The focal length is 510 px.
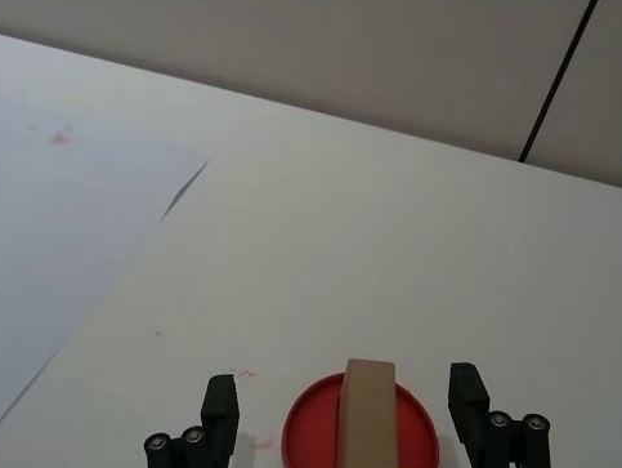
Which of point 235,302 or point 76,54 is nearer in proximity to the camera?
point 235,302

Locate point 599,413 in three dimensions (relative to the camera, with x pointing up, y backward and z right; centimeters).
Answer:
(-8.6, -23.3, 13.8)

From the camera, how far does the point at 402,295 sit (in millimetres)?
276

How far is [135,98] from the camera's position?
379 millimetres

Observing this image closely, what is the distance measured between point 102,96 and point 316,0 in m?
0.168

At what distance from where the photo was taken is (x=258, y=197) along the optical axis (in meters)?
0.319

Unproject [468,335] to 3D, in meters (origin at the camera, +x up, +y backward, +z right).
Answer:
(-0.053, -0.259, 0.082)

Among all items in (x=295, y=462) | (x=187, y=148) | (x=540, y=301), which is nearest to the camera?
(x=295, y=462)

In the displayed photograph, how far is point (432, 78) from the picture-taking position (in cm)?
35.7

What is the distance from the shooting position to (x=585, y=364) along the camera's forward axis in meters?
0.253

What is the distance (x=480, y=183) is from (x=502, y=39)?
0.306 ft

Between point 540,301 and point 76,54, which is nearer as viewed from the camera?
point 540,301

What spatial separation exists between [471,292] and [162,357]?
16.8 centimetres

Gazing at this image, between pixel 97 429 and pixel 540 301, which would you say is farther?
pixel 540 301

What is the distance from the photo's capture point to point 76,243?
0.277 metres

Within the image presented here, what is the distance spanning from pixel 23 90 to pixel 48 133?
2.27 inches

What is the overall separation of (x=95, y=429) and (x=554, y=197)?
309 mm

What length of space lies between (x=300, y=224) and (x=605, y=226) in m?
0.204

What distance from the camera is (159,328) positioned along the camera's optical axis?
0.246m

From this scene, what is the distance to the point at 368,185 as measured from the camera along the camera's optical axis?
1.104 feet

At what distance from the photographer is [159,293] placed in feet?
0.859

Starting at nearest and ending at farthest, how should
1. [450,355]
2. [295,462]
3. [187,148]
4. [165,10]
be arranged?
[295,462] < [450,355] < [187,148] < [165,10]

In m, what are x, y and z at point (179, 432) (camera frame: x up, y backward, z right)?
(-0.082, -0.208, -0.054)
